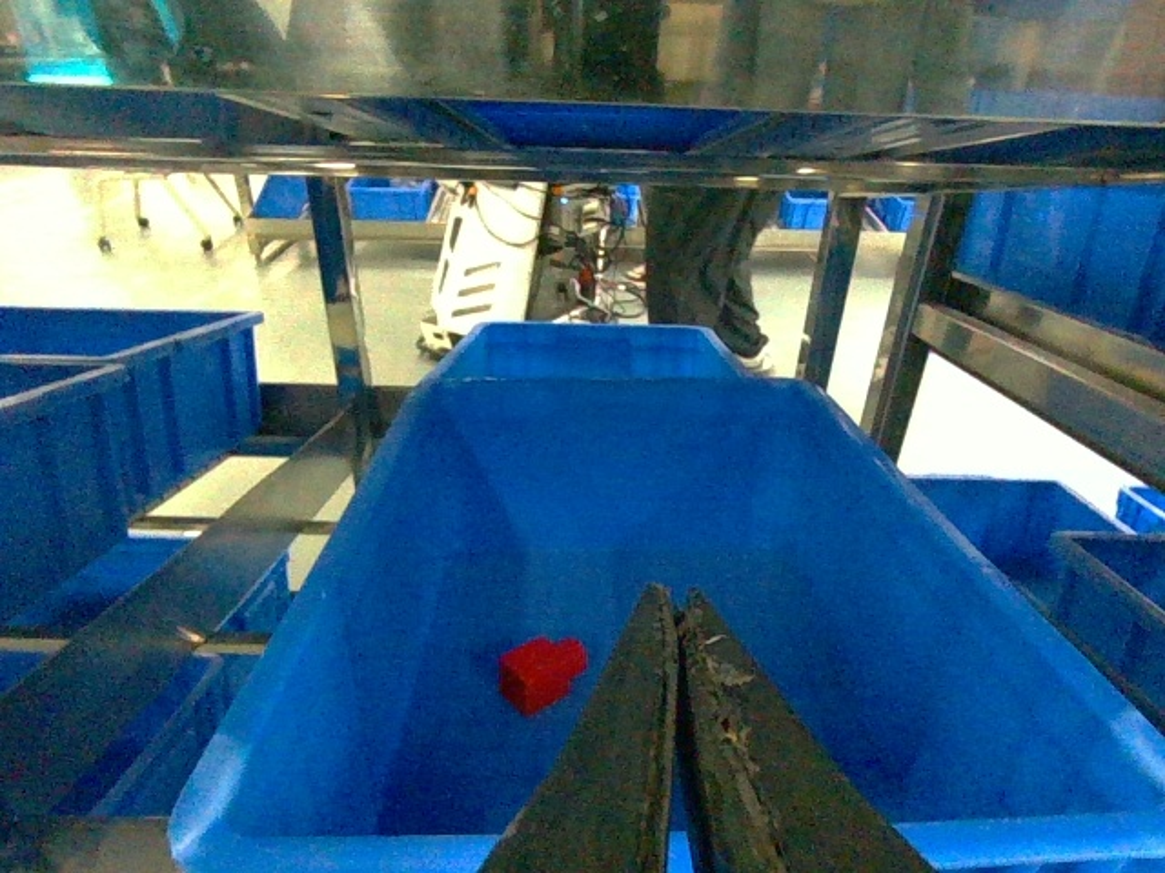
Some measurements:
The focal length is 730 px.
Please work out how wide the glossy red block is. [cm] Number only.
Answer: 4.3
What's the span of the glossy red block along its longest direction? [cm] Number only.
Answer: 6.6
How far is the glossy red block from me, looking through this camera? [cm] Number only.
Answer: 48.0
